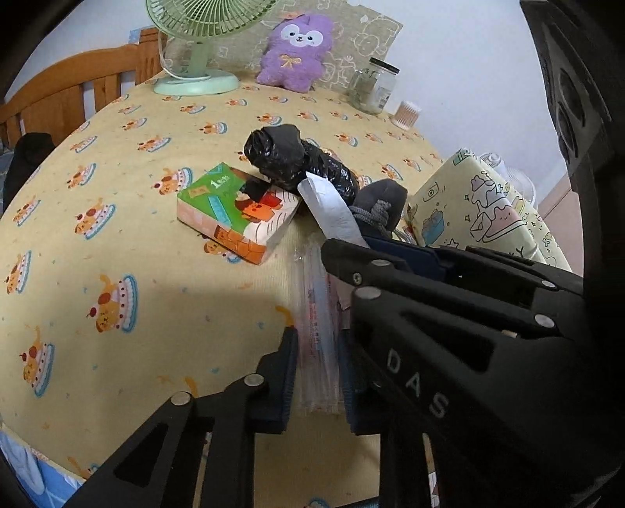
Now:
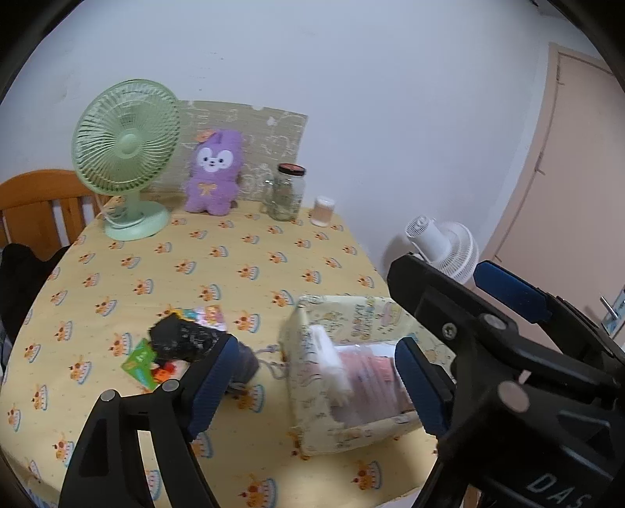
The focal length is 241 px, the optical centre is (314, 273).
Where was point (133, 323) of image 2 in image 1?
[196, 158]
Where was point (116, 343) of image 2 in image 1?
[166, 179]
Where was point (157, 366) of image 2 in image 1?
[247, 198]
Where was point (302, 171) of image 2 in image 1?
[395, 68]
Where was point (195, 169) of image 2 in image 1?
[276, 41]
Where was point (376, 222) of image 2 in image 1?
[446, 147]
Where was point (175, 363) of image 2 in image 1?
[280, 195]
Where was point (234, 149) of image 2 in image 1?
[324, 31]
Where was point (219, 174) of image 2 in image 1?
[306, 49]
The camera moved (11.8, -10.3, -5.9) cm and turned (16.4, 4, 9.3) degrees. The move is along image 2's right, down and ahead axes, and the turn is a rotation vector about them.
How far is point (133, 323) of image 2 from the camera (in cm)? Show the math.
Same point in image 1: (196, 158)
Lens distortion: too large to triangulate
Depth by eye ≈ 26.2 cm
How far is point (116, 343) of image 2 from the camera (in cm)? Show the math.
Same point in image 1: (166, 179)
Lens distortion: too large to triangulate
Depth by eye ≈ 22.9 cm
